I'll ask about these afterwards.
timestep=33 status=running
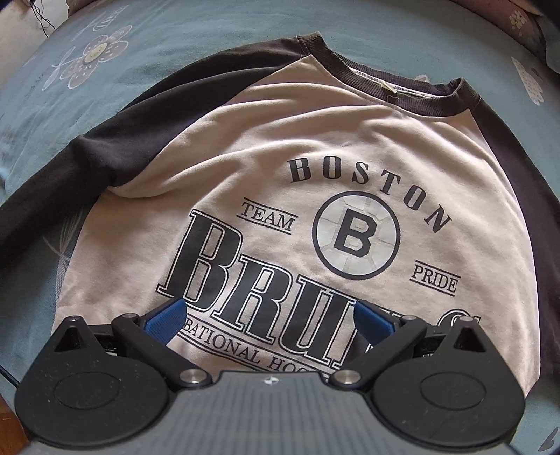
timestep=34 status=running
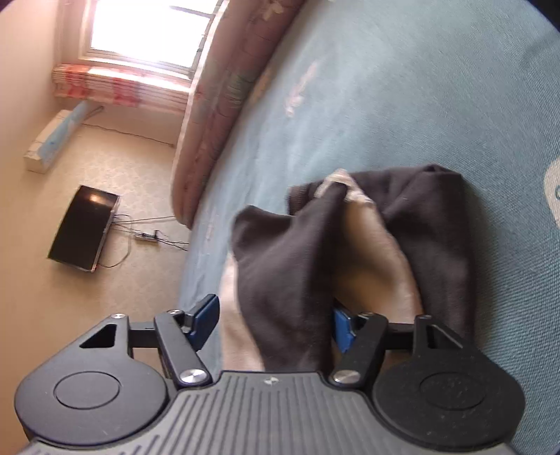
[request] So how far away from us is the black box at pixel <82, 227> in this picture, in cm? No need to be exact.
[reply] ~166cm
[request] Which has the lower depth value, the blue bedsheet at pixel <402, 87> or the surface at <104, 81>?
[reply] the blue bedsheet at pixel <402, 87>
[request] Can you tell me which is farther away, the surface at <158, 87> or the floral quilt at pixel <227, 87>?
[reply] the surface at <158, 87>
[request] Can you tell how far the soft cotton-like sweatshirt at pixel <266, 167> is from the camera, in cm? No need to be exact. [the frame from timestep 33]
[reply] ~19cm
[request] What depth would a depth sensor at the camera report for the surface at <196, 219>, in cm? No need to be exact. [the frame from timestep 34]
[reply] ~128cm
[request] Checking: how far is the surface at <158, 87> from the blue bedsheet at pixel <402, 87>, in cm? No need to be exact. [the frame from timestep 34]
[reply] ~269cm
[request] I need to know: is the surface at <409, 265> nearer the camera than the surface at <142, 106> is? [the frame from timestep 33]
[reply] yes
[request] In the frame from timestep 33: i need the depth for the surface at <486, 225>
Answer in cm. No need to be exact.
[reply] ~15cm
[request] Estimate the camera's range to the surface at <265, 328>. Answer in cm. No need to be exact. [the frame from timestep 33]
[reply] ~16cm
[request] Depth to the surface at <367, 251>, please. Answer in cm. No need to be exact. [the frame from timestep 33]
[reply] ~17cm
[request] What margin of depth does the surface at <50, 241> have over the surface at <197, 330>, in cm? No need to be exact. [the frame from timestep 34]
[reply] ~146cm
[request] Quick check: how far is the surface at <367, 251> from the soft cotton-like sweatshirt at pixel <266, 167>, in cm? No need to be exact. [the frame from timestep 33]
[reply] ~9cm
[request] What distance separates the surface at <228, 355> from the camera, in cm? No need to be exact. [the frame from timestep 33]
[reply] ~15cm
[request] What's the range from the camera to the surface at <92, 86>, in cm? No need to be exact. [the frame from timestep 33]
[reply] ~26cm
